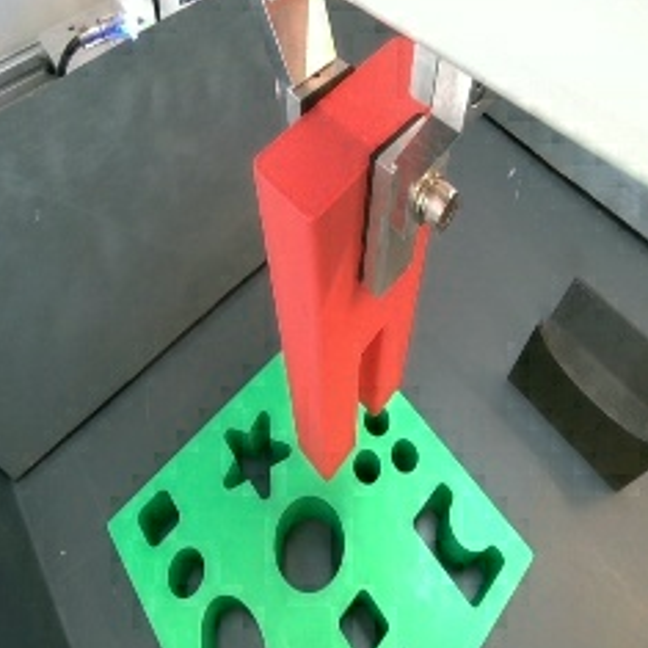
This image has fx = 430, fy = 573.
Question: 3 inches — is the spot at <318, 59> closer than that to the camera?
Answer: No.

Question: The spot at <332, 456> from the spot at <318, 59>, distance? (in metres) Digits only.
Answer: 0.146

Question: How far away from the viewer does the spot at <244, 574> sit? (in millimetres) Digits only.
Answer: 314

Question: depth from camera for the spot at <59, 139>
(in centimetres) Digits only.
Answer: 36.9

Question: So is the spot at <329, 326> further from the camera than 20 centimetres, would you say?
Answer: No.

